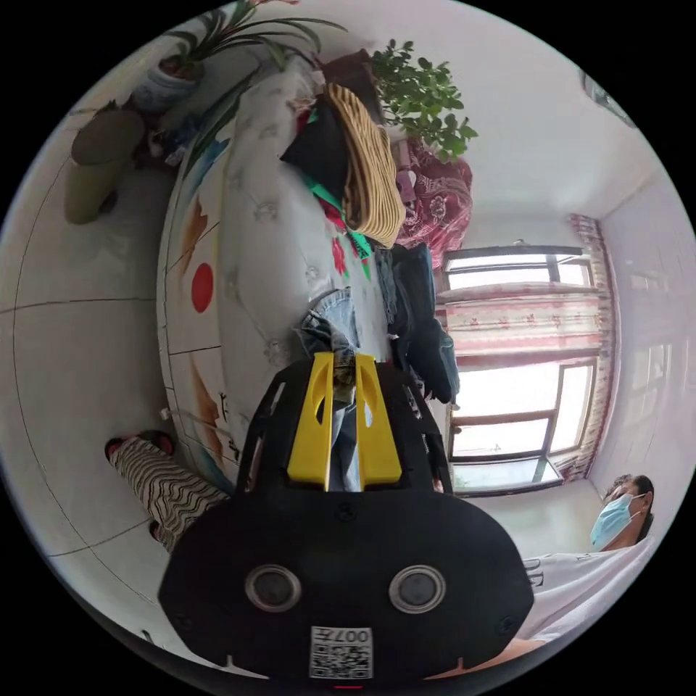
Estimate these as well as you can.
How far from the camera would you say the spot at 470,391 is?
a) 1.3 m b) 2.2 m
b
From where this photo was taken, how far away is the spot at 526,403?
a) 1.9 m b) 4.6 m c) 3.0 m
a
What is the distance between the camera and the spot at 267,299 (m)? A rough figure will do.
0.2 m
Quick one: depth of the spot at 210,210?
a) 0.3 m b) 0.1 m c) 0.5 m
a
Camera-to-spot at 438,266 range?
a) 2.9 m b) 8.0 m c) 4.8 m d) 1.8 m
d
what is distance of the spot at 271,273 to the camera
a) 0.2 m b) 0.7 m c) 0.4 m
a
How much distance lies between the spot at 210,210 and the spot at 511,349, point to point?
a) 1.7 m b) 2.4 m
b
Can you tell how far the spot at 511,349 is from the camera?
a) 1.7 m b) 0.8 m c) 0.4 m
a
